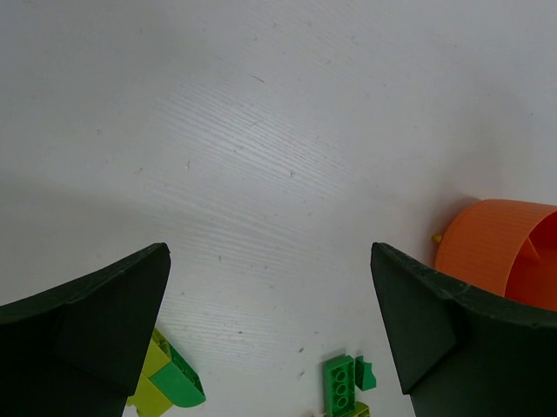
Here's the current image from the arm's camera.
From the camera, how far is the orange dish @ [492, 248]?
321 mm.
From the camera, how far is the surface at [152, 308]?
134 mm.
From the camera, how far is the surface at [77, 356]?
85 mm.
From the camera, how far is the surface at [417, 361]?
101 mm.
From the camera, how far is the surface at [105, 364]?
99 mm.
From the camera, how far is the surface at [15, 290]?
225 mm.
